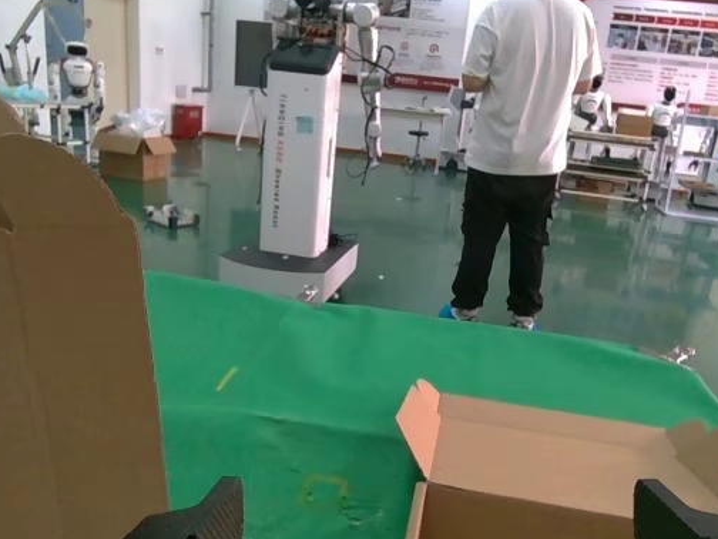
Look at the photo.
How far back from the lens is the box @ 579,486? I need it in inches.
18.4
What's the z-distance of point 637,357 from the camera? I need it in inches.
27.7
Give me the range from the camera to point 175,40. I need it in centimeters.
695.2
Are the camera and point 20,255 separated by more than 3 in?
yes
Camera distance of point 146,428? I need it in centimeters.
22.9
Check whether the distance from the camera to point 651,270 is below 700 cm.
yes
